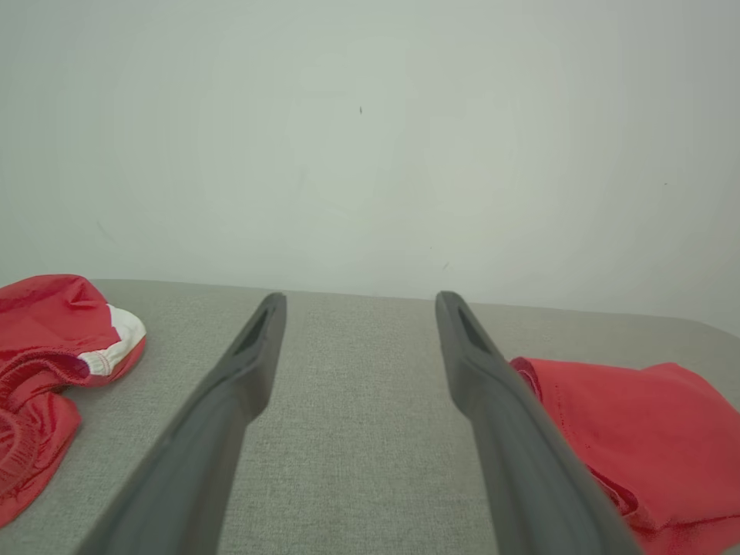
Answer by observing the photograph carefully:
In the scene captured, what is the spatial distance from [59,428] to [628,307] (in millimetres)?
915

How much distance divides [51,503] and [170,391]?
0.10 m

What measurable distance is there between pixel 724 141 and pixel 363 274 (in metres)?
0.69

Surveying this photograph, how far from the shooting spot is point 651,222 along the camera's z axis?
710 mm

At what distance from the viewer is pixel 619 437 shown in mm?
269

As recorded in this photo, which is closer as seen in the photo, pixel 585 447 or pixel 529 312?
pixel 585 447

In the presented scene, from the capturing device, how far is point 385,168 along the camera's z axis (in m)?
0.62

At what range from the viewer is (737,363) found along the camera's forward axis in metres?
0.48

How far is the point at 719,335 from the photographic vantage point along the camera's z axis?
56.6cm

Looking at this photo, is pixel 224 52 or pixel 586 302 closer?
pixel 224 52

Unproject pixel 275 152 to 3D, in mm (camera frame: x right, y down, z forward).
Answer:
(-148, -198, 595)

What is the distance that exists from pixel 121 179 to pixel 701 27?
95.9cm

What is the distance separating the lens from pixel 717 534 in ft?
0.76

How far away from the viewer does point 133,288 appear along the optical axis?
46.5 cm

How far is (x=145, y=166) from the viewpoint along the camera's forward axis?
1.905 ft

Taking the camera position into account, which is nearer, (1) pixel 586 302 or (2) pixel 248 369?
(2) pixel 248 369

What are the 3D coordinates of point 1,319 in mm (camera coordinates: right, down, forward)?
(-326, 37, 310)

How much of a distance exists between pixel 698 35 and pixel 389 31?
50.4 centimetres

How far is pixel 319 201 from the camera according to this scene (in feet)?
2.06

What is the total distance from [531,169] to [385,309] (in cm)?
37.7

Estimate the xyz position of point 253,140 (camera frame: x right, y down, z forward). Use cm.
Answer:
(-18.0, -21.3, 58.5)

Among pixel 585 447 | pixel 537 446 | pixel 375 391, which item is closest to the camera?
pixel 537 446

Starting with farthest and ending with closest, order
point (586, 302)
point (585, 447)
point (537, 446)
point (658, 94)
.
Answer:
point (586, 302), point (658, 94), point (585, 447), point (537, 446)
